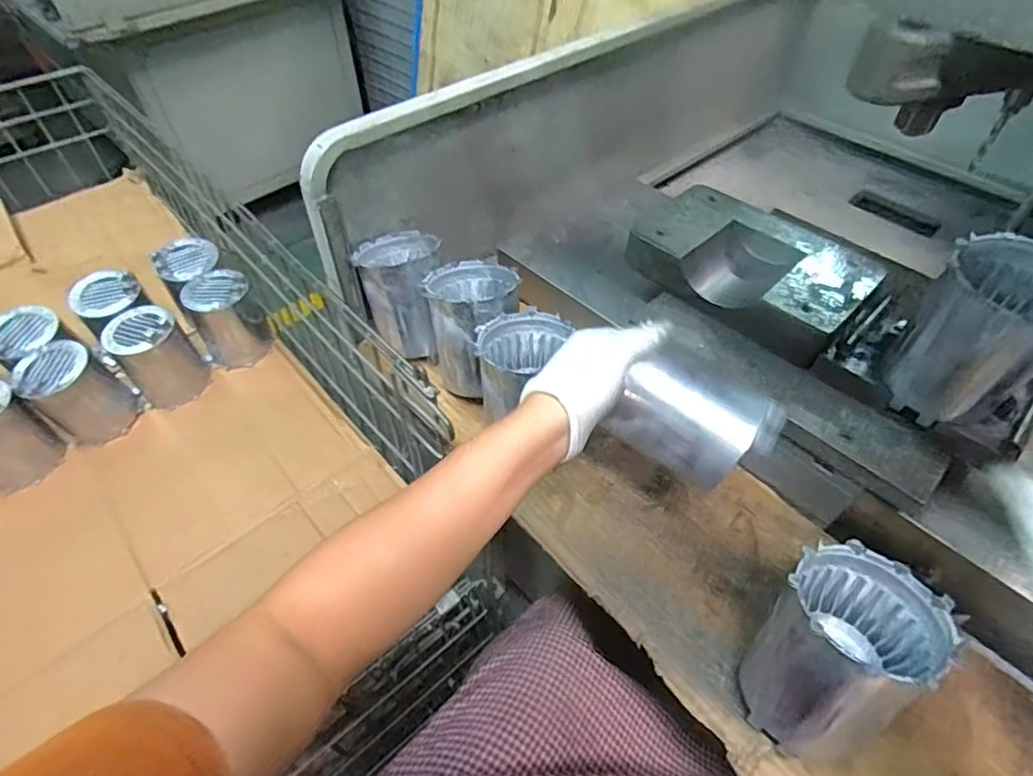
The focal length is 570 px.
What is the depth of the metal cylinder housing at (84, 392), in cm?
74.1
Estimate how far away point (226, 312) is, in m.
0.785
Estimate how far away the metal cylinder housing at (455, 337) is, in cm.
59.8
